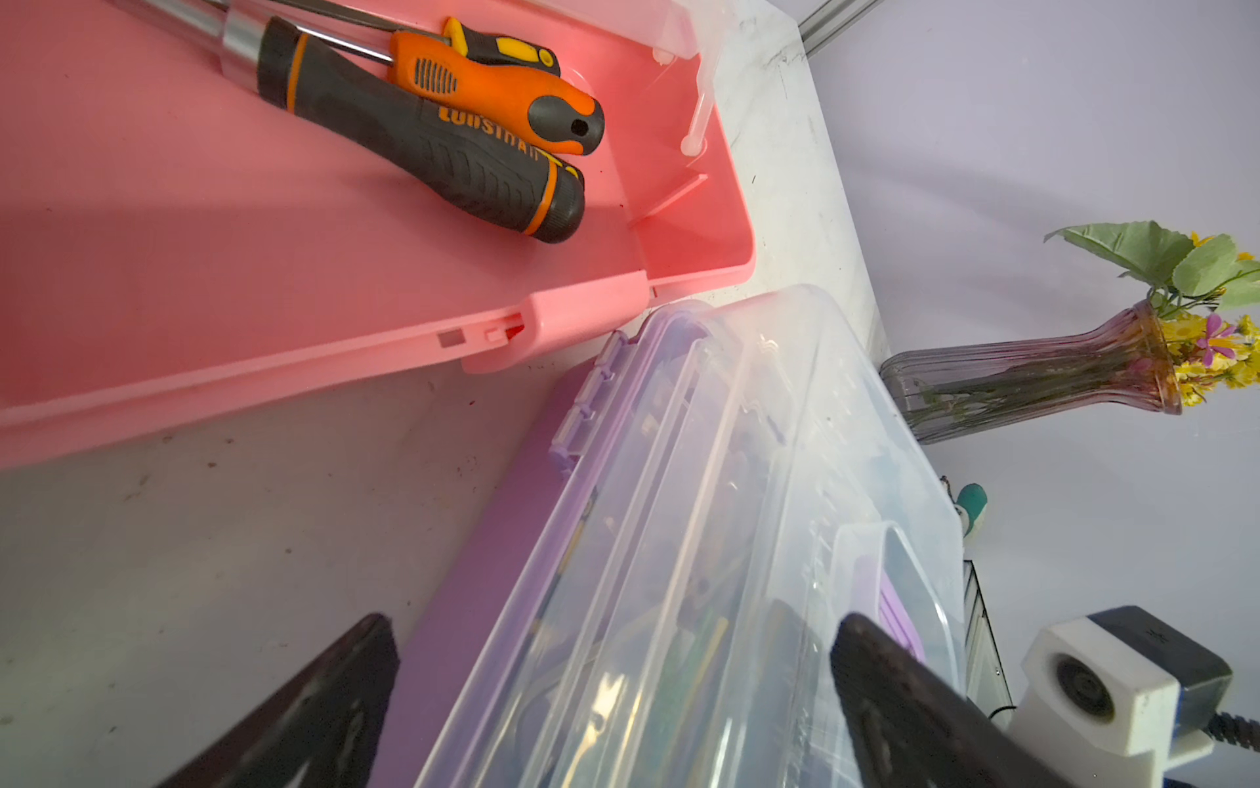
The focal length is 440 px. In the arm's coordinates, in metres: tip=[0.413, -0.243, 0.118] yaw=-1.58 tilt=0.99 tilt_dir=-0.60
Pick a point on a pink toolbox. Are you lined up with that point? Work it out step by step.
Pink toolbox: at (230, 264)
Spot straight below the gripper: (457, 595)
Gap right in the image ≈ -0.084 m
Gap up in the image ≈ 0.095 m
Image right, in the arm's axes = (cos(yaw), sin(yaw)) = (cos(-1.58), sin(-1.58)) = (-0.009, -1.000)
Image up, in the arm's axes = (-sin(yaw), cos(yaw)) = (1.000, -0.009)
Move = gap right · image right + gap up · image up = -0.084 · (-0.009, -1.000) + 0.095 · (1.000, -0.009) = (0.096, 0.083) m
New position = tip + move = (0.413, -0.243) + (0.096, 0.083) = (0.509, -0.160) m
Distance to move = √(0.096² + 0.083²) = 0.127 m
Lined up (within 0.02 m)? 0.127 ≥ 0.02, so no
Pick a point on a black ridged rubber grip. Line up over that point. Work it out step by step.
Black ridged rubber grip: at (470, 159)
Spot straight below the gripper: (457, 595)
Gap right in the image ≈ -0.024 m (as if seen from straight overhead; perspective puts the point's pixel right of the landing spot)
Gap up in the image ≈ 0.148 m
Image right, in the arm's axes = (cos(yaw), sin(yaw)) = (cos(-1.58), sin(-1.58)) = (-0.009, -1.000)
Image up, in the arm's axes = (-sin(yaw), cos(yaw)) = (1.000, -0.009)
Move = gap right · image right + gap up · image up = -0.024 · (-0.009, -1.000) + 0.148 · (1.000, -0.009) = (0.148, 0.023) m
New position = tip + move = (0.413, -0.243) + (0.148, 0.023) = (0.561, -0.220) m
Distance to move = √(0.148² + 0.023²) = 0.150 m
Lined up to begin with (within 0.02 m)? 0.150 ≥ 0.02, so no
